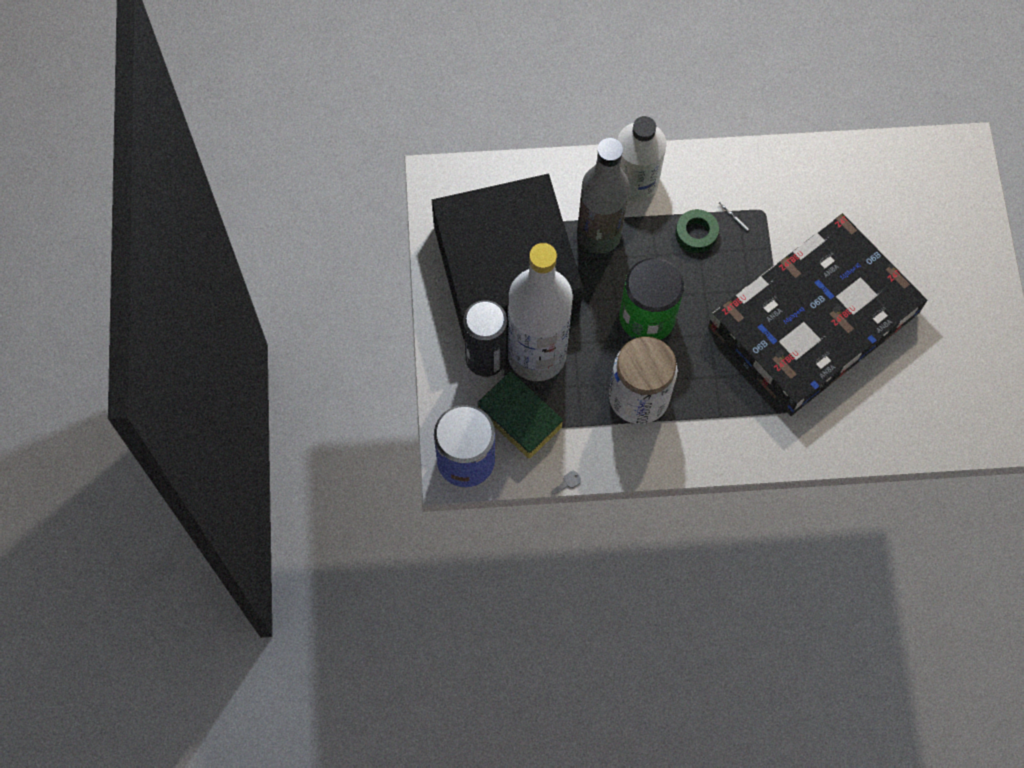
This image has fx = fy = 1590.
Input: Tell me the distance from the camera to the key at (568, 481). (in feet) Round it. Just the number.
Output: 7
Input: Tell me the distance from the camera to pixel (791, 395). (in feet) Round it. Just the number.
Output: 7
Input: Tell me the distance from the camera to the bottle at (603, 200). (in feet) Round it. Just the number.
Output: 7
